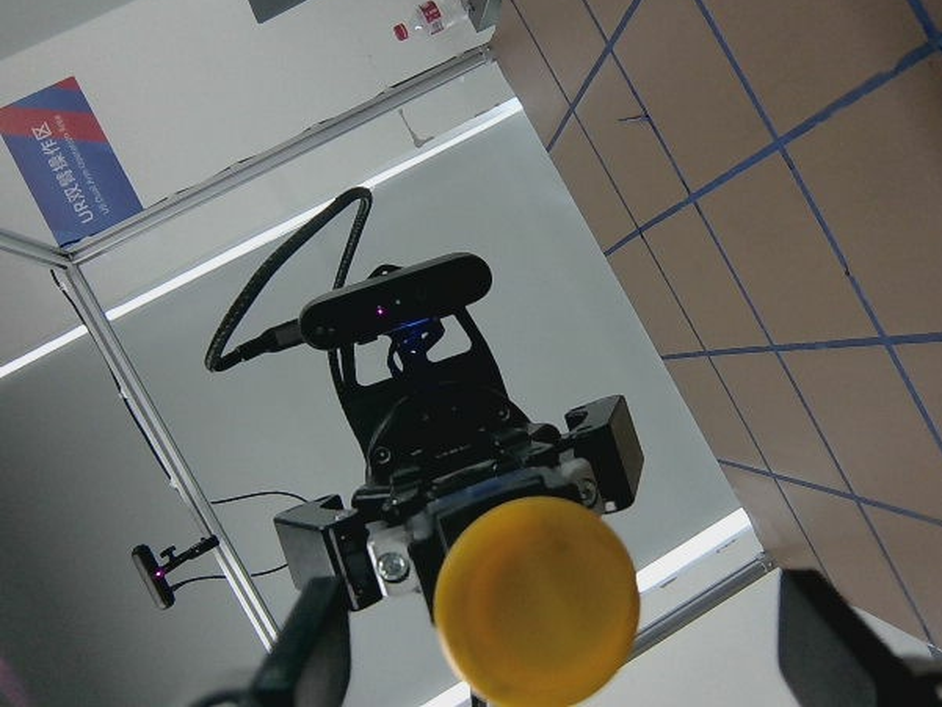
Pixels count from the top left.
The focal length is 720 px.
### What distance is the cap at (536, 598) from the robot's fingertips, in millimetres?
about 11 millimetres

